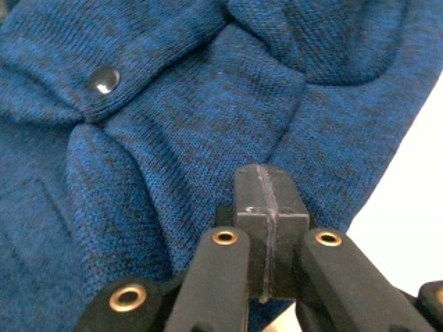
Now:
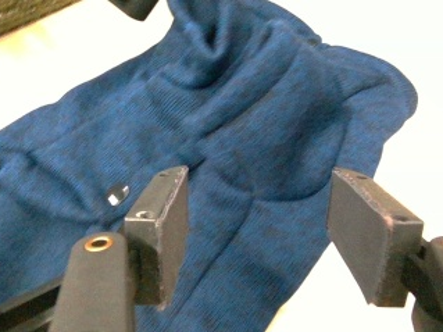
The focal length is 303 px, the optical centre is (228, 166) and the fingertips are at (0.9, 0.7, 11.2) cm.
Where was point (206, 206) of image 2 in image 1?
[247, 96]
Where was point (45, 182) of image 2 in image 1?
[0, 77]
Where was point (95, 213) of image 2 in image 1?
[76, 107]
